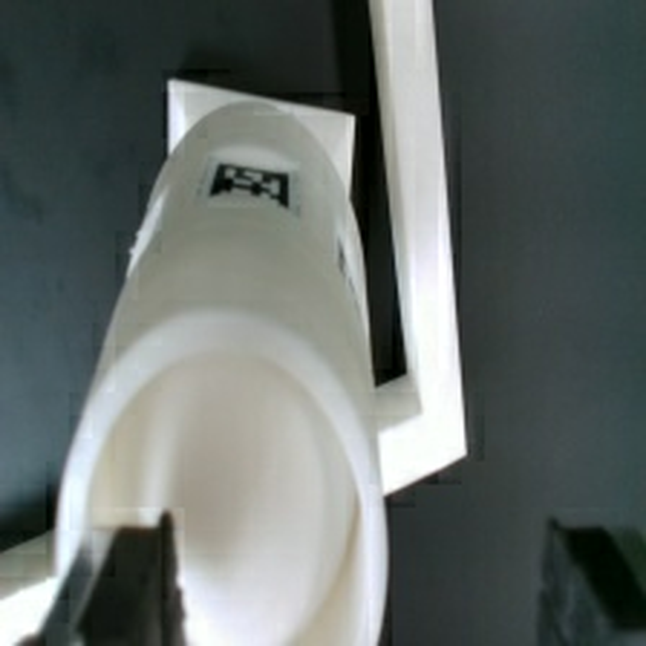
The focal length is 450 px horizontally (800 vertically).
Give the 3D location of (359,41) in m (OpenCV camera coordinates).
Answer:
(0.015, -0.074, 0.218)

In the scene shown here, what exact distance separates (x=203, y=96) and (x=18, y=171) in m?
0.089

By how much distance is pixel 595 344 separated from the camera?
0.847 feet

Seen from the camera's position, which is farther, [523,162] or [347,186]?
[523,162]

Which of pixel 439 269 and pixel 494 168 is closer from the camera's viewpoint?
pixel 439 269

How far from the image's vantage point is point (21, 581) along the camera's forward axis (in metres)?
0.223

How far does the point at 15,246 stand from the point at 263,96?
4.93 inches

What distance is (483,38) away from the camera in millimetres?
224

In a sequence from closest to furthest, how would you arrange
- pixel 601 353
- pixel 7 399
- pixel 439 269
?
pixel 439 269
pixel 7 399
pixel 601 353

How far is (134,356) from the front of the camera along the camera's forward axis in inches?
3.34

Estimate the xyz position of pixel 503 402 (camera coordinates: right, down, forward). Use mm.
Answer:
(99, 27, 259)

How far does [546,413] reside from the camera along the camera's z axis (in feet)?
0.862

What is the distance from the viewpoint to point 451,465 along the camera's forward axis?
262 mm

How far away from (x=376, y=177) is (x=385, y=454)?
0.255 feet

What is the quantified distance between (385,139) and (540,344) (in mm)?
114

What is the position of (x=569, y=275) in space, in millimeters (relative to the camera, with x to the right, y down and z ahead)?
(132, -13, 249)

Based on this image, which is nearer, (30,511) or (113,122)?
(113,122)

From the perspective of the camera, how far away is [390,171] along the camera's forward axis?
21.4 centimetres

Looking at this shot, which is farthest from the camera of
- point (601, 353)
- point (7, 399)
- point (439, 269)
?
point (601, 353)

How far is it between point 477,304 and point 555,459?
7.6 centimetres

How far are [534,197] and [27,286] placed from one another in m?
0.257

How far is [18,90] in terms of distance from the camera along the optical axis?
20.7cm

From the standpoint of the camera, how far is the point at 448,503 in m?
0.266
